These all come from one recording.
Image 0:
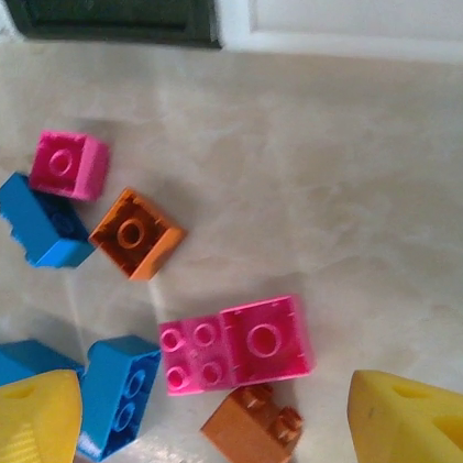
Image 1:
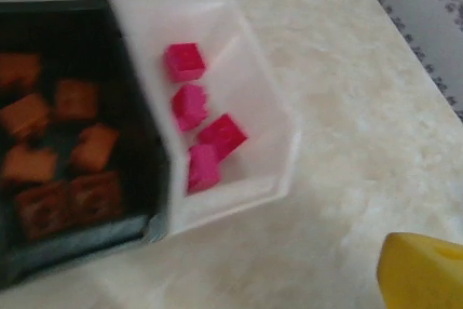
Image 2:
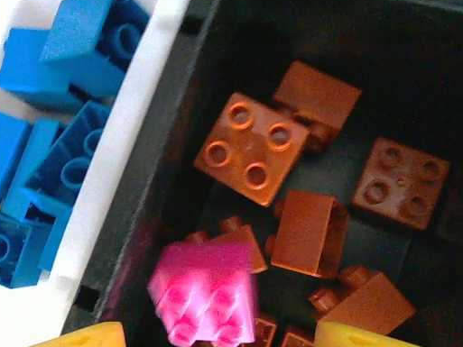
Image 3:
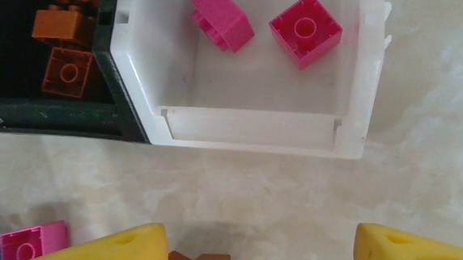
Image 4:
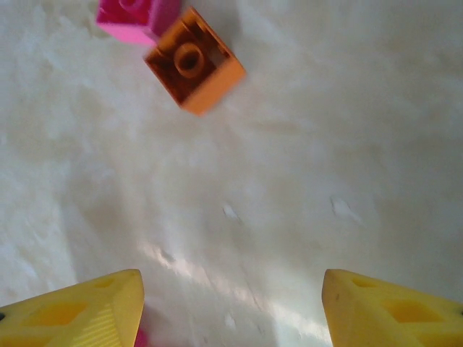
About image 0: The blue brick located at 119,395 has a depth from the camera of 18 cm.
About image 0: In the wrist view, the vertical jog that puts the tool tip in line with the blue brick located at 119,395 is 7 cm down.
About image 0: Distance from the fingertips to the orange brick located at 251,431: 8 cm.
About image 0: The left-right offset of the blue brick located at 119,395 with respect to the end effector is 4 cm left.
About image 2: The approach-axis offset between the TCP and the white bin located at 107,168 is 4 cm.
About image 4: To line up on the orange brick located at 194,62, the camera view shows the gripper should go up.
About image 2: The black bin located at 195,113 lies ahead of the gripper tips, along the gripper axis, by 5 cm.
